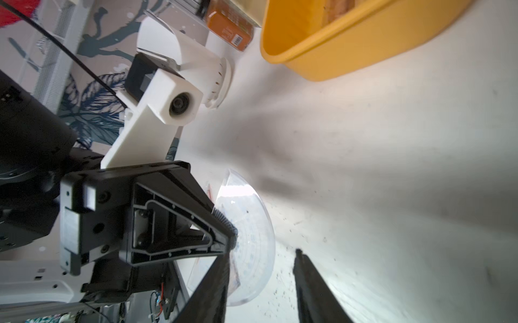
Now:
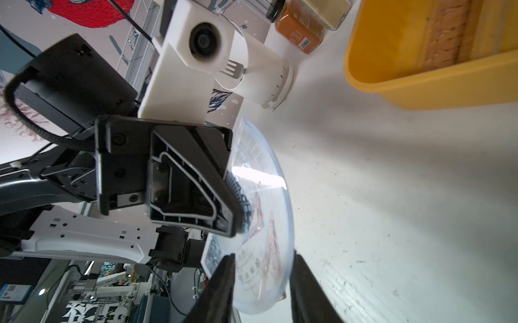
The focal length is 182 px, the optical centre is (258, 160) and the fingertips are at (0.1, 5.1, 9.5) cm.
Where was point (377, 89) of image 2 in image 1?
[286, 57]
